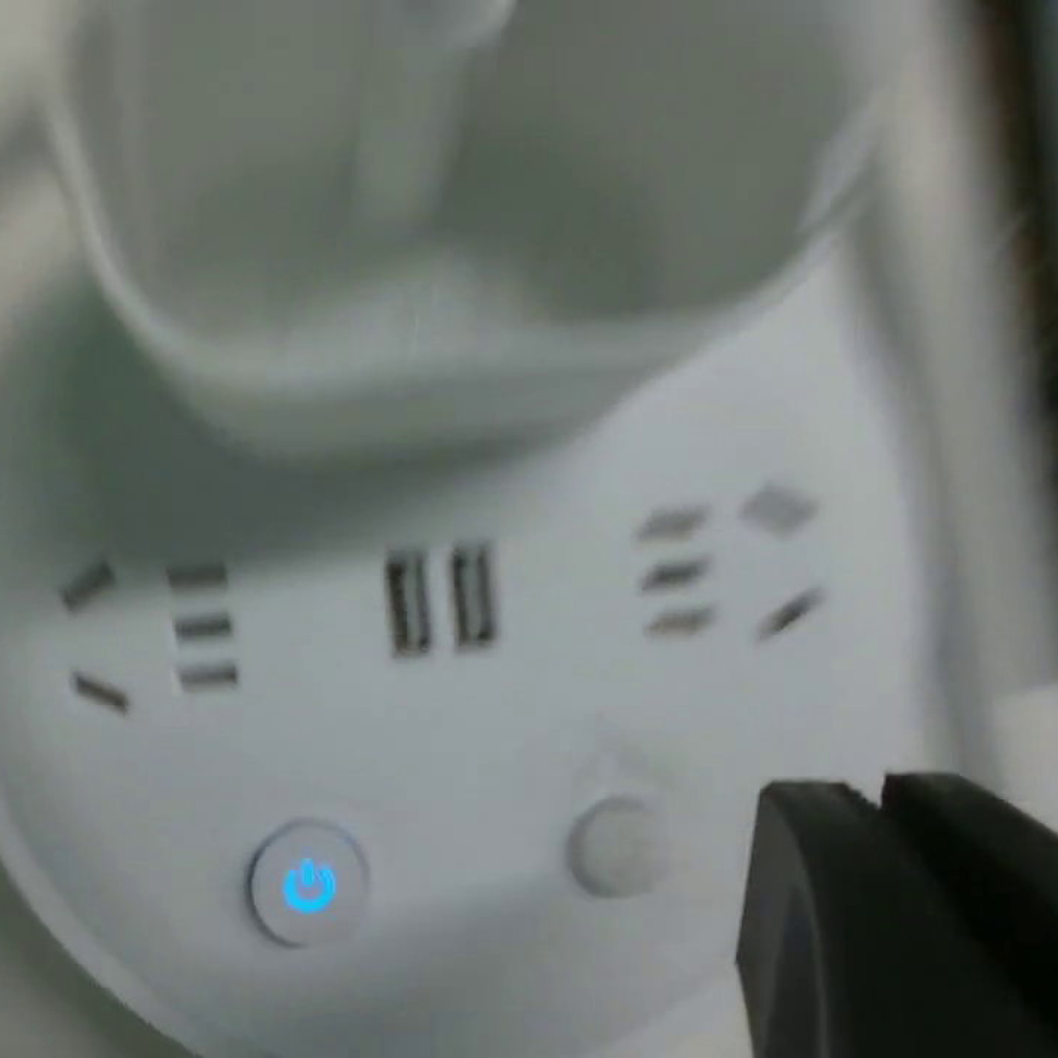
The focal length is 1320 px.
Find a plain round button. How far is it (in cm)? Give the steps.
Position in the image: (616, 848)
Edge pixels: (617, 797), (617, 897)
Span in pixels = 897 - 797 = 100 px
Physical span ~ 1.4 cm
Distance from the camera = focal length * physical span / span in pixels = 1320 * 1.4 / 100 = 18.5 cm
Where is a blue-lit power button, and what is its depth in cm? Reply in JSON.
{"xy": [307, 886], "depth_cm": 18.1}
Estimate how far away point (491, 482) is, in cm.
18.5
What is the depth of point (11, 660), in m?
0.182
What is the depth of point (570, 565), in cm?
18.6
